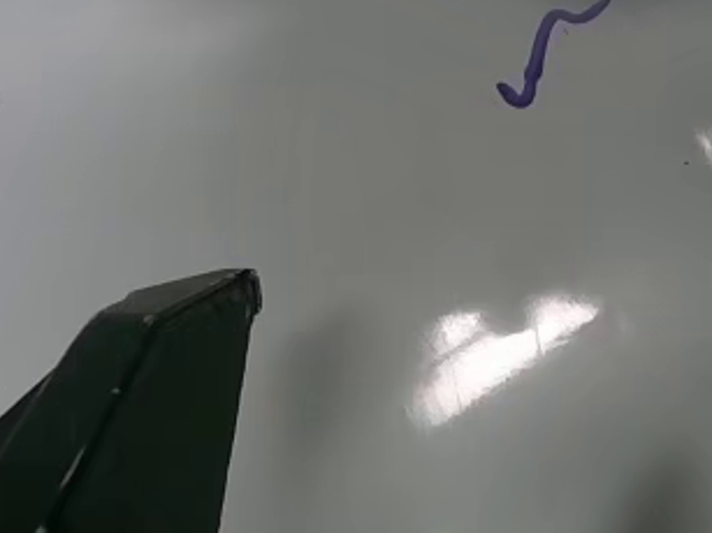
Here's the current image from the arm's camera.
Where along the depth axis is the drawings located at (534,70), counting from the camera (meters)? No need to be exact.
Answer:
0.17 m.
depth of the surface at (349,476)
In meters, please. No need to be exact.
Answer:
0.13 m.
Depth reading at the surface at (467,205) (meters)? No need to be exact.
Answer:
0.15 m.
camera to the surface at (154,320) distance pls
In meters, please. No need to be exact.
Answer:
0.08 m.
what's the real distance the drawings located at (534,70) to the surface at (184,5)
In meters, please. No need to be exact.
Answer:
0.06 m.
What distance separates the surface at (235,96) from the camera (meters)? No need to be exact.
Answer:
0.16 m.
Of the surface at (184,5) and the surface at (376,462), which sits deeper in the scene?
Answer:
The surface at (184,5).
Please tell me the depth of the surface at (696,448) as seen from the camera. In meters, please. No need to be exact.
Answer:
0.13 m.
